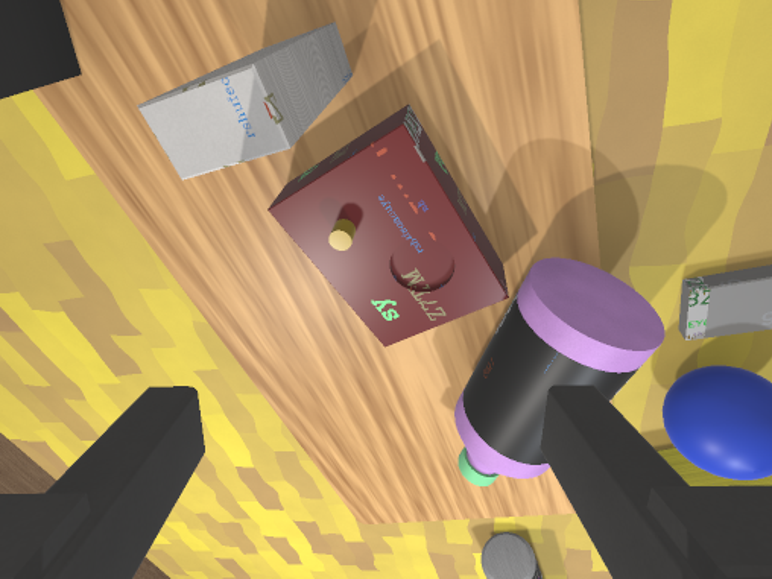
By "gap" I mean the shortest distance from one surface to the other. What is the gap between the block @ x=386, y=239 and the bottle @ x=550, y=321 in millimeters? 4 mm
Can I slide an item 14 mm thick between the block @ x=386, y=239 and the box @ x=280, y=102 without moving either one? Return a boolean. true
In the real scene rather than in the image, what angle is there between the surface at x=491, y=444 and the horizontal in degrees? 33°
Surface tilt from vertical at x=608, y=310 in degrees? 0°
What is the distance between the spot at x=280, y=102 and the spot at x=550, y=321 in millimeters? 149 mm
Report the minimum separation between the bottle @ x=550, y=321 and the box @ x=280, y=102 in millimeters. 125 mm
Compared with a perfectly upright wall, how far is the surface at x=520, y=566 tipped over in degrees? 1°
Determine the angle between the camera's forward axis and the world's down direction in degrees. 38°
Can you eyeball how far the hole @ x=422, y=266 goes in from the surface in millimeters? 3 mm
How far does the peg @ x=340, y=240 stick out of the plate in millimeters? 11 mm
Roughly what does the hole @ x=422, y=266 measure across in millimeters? 33 mm
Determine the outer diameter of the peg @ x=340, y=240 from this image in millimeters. 11 mm
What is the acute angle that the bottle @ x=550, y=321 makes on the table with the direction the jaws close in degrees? 77°
